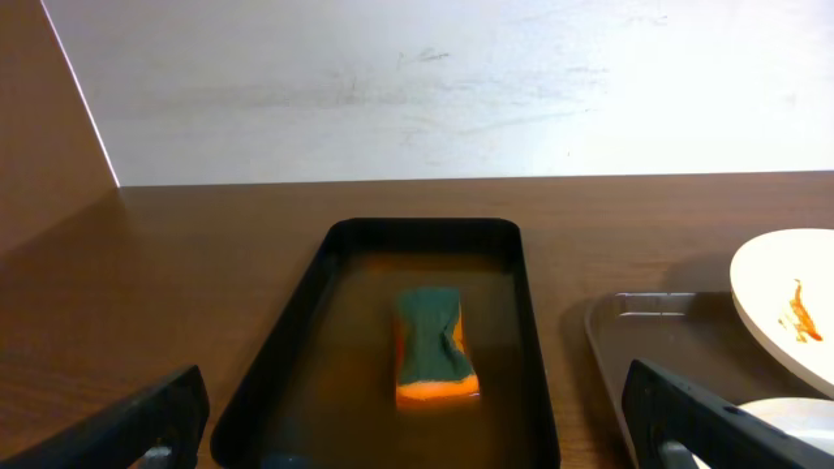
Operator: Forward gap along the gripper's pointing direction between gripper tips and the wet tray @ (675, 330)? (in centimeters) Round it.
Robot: About 19 cm along the axis.
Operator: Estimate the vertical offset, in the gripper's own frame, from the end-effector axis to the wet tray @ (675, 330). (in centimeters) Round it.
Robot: It's 14 cm down.
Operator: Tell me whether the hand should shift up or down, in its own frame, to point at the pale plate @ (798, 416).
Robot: Move down.
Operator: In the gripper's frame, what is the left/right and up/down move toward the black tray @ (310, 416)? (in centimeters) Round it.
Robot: Go 7 cm left and 16 cm down.
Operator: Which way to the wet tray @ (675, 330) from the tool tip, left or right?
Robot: Right for the wet tray @ (675, 330).
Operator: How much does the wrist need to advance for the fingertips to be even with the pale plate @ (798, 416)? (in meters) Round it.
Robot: Looks like 0.10 m.
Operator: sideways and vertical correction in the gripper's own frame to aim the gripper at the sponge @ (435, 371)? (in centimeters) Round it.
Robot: It's 1 cm right and 13 cm down.
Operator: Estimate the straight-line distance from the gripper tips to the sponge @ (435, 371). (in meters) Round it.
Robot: Close to 0.20 m.
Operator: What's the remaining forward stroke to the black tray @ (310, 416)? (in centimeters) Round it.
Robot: Something like 13 cm.
